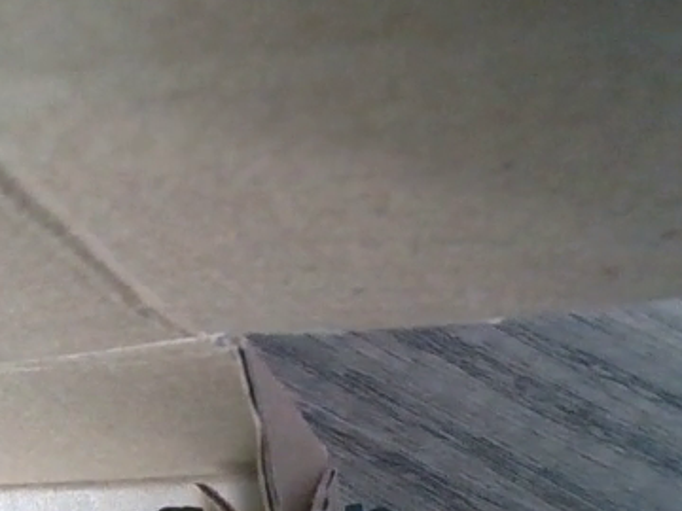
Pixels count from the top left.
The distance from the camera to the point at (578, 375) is 12.9 cm.
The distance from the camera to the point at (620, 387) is 12.9 cm.
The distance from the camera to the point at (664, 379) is 12.8 cm.
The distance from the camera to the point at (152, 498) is 12.1 cm.
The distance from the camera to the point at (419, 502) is 12.7 cm.
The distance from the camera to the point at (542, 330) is 13.1 cm.
